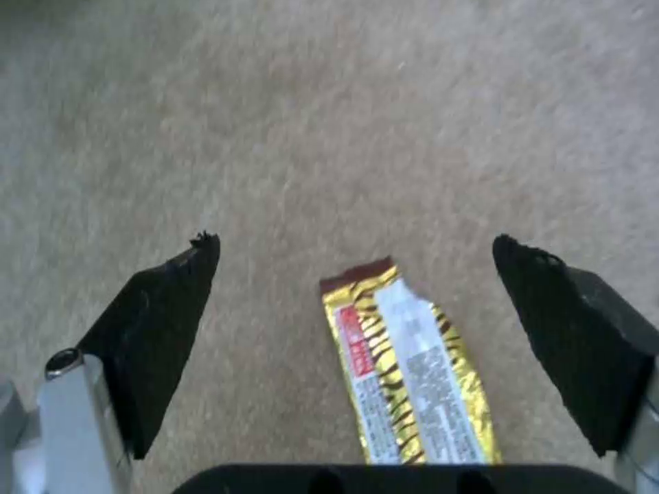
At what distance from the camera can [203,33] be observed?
0.285 meters

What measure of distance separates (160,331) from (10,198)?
25.2cm

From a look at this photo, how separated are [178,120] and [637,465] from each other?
0.285 metres

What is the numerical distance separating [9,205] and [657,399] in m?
0.348

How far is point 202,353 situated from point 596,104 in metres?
0.318

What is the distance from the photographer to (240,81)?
269 mm

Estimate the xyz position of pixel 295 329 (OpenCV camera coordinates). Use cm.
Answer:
(-2.1, 3.9, 21.2)

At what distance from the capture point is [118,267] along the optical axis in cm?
22.6

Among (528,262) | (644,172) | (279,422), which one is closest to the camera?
(528,262)

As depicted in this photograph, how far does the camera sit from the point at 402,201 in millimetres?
236

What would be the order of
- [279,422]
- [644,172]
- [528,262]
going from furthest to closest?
[644,172]
[279,422]
[528,262]

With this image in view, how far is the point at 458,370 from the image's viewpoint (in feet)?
0.647

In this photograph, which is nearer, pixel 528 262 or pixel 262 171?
pixel 528 262

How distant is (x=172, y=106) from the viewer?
0.264m

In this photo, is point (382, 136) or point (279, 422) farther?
point (382, 136)

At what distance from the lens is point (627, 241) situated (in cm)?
22.3

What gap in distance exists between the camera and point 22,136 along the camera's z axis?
0.258 m

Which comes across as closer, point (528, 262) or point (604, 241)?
point (528, 262)

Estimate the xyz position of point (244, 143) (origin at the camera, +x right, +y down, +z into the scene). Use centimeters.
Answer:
(-6.4, -6.0, 25.3)

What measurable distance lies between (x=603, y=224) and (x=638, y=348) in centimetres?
20.4

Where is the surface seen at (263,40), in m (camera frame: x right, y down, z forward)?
(-0.056, -0.132, 0.281)

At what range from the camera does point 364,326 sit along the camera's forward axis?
206 mm

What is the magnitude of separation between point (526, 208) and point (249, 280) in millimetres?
195
